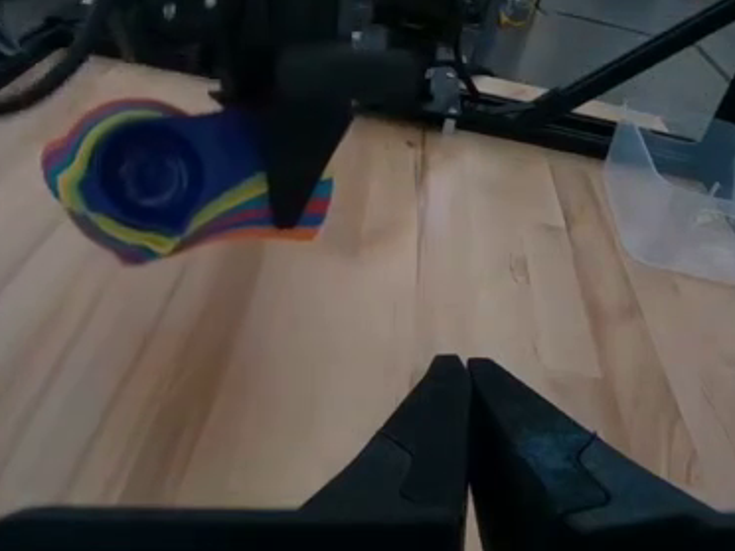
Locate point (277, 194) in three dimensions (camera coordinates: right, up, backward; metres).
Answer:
(-0.046, 0.042, -0.340)

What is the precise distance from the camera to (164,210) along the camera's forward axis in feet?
1.096

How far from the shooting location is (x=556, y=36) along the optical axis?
11.993 ft

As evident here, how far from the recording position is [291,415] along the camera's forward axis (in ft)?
1.209

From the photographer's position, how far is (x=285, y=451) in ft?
1.144

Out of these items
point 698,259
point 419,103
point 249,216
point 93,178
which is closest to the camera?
point 93,178

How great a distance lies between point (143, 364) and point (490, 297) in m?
0.247

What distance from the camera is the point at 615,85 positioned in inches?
26.03

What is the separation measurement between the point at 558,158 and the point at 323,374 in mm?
423

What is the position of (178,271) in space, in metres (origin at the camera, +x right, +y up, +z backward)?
(-0.127, 0.003, -0.448)

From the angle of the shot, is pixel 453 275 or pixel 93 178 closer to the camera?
pixel 93 178

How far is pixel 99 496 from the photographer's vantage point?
31.4 cm

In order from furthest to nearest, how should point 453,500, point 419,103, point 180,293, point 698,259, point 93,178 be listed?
point 419,103
point 698,259
point 180,293
point 93,178
point 453,500

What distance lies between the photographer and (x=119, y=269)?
43.9cm

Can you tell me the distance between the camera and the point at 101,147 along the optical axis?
31.6 centimetres

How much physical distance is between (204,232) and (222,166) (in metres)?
0.035

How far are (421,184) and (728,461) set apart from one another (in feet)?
1.121

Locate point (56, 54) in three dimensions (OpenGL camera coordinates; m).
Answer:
(-0.318, 0.227, -0.683)

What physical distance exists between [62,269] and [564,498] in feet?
1.409

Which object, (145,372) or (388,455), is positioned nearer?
(388,455)

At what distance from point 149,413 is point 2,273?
0.494 feet

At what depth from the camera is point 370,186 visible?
578mm

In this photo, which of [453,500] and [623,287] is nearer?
[453,500]
